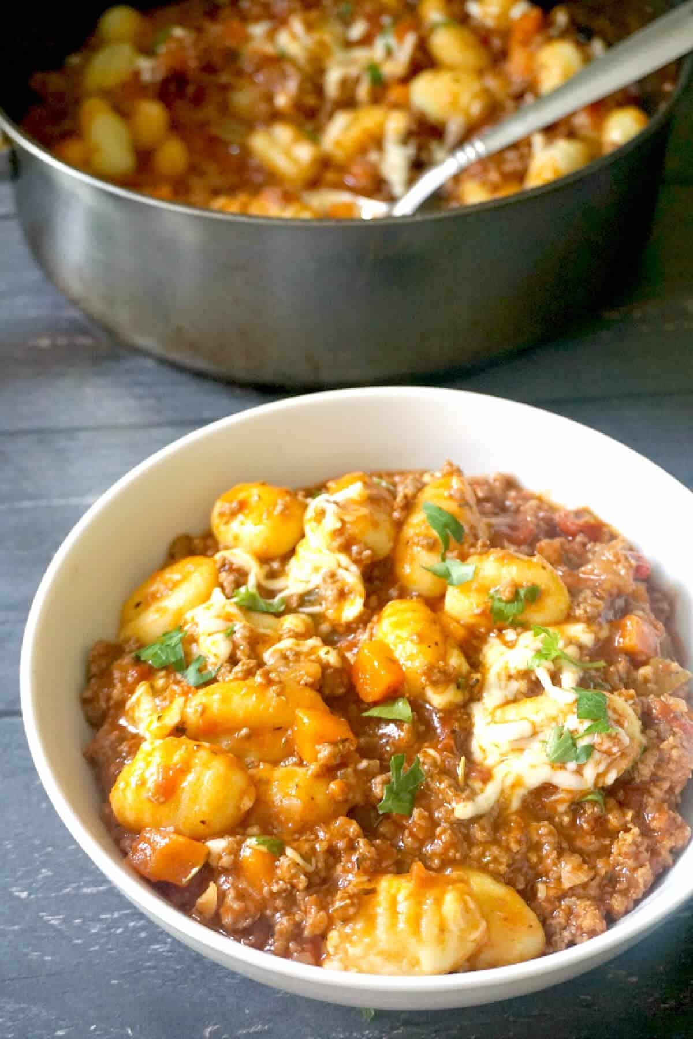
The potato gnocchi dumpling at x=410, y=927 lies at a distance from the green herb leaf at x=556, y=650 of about 7.4 cm.
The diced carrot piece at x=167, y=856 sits 36.5 cm from the camera.
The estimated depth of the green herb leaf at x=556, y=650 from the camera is 38.4 cm.
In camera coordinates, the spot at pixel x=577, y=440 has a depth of 43.4 cm.
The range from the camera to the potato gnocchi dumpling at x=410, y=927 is 34.8 cm.
